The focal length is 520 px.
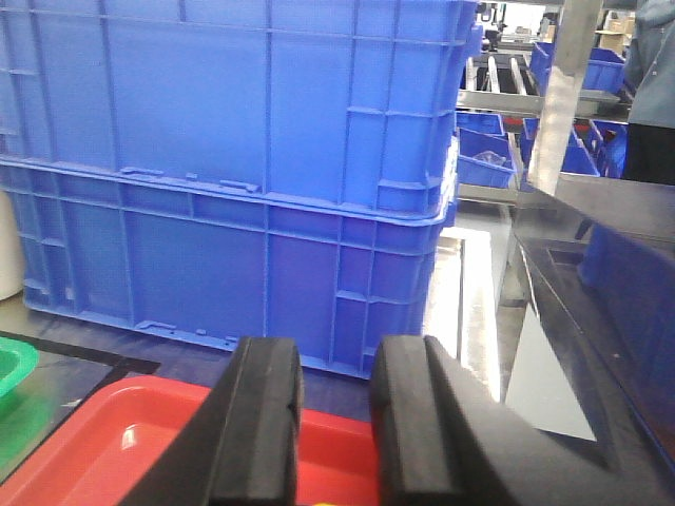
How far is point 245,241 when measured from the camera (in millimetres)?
448

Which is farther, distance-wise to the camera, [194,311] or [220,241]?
[194,311]

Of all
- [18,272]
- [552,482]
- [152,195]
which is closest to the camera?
[552,482]

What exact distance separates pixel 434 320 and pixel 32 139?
43.0 cm

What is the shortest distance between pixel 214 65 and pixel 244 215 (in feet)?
0.394

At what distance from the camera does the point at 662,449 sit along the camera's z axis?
1.232 ft

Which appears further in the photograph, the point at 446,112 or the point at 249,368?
the point at 446,112

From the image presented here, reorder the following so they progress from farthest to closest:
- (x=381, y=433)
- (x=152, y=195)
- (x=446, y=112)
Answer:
1. (x=152, y=195)
2. (x=446, y=112)
3. (x=381, y=433)

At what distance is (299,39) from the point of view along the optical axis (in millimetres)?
374

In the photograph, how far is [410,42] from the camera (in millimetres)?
355

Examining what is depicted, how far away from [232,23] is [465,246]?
466 millimetres

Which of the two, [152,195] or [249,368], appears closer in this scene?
[249,368]

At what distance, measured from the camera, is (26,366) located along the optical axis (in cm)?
42.2

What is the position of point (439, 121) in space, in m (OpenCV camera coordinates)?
(0.077, -0.085, 0.380)

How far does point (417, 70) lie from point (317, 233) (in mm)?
148

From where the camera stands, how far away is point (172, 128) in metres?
0.427

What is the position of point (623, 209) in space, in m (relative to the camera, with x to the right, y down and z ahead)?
(0.359, -0.035, 0.649)

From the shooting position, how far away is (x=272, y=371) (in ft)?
0.317

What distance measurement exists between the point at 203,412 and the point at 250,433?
0.036 feet

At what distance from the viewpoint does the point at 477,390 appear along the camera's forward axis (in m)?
0.089

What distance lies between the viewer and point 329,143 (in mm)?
399

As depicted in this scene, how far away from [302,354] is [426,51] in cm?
28.3

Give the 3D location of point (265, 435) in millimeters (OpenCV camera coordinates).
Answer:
(-10, 30, 79)
